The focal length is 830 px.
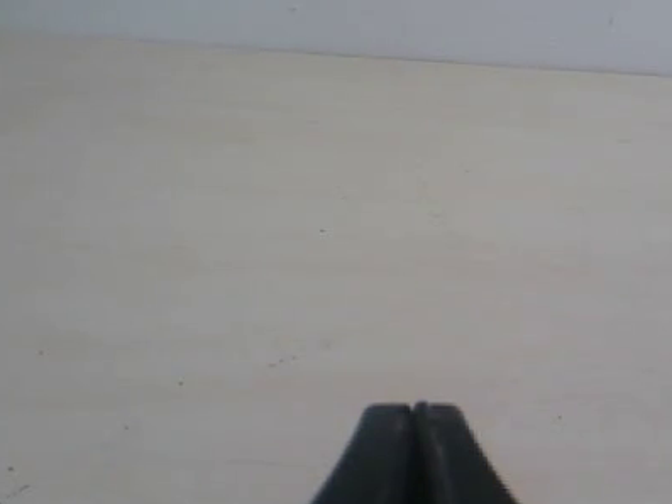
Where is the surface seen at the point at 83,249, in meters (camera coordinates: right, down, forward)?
(-0.128, -0.001, 0.442)

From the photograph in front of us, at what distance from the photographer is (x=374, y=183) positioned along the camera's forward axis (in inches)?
19.79

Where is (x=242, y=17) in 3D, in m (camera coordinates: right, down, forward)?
(-0.070, -0.179, 0.644)

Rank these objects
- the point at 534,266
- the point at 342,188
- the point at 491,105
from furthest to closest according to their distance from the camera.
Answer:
the point at 491,105
the point at 342,188
the point at 534,266

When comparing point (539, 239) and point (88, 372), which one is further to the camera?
point (539, 239)

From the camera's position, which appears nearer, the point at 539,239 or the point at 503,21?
the point at 539,239

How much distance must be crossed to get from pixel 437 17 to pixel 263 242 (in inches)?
10.95

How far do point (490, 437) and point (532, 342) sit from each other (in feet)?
0.212

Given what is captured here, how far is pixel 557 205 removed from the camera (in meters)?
0.487

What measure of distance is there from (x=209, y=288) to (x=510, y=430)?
0.164 m

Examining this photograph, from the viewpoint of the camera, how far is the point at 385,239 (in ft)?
1.495

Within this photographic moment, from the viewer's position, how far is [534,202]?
0.489m

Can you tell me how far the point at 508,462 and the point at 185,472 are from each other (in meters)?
0.127

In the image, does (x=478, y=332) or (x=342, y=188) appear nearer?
(x=478, y=332)

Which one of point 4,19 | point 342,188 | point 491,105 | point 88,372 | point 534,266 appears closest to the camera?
point 88,372

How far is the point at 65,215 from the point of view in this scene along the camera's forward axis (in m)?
0.467

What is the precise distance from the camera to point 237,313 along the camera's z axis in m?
0.403

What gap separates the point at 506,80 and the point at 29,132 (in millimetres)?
337

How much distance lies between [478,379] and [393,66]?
33.9 centimetres

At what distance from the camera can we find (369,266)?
0.434m

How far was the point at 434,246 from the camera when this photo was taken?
1.479 feet

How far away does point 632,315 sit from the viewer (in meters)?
0.406

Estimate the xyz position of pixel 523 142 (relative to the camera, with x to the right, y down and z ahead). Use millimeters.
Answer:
(126, -73, 550)
